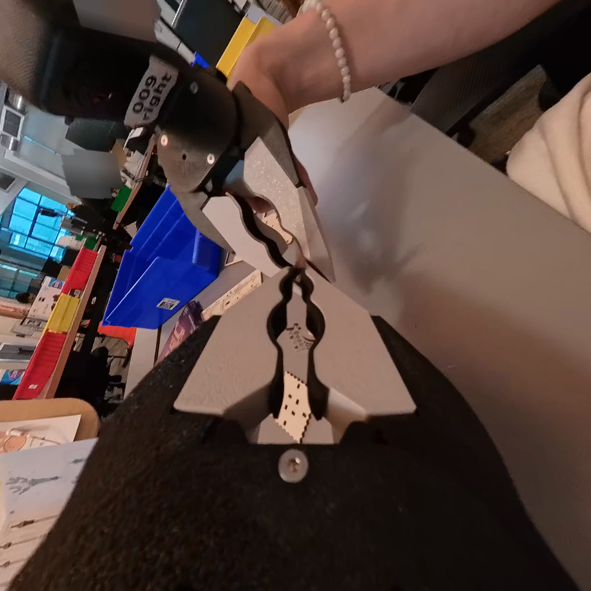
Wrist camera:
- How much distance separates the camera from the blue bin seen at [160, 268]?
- Its depth is about 38.6 cm.
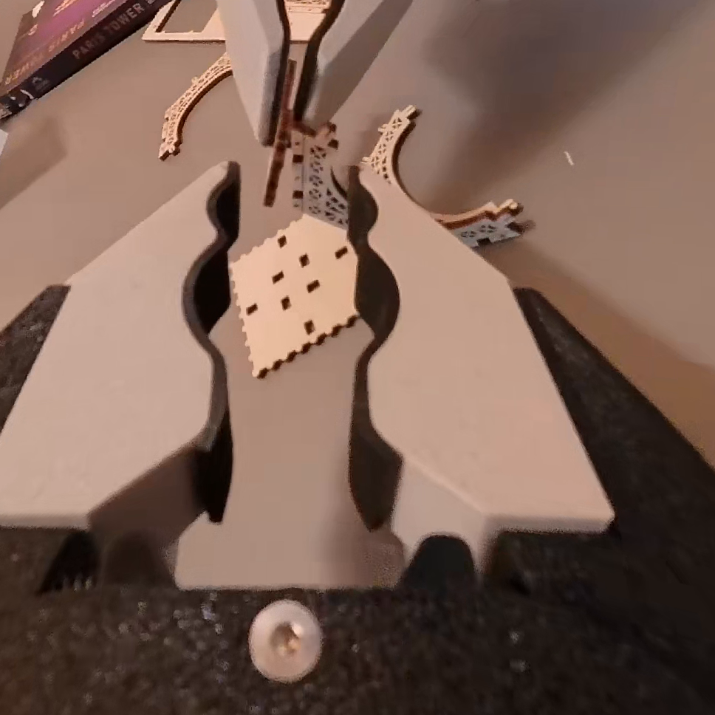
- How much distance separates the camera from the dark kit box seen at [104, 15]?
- Its depth is about 30.2 cm.
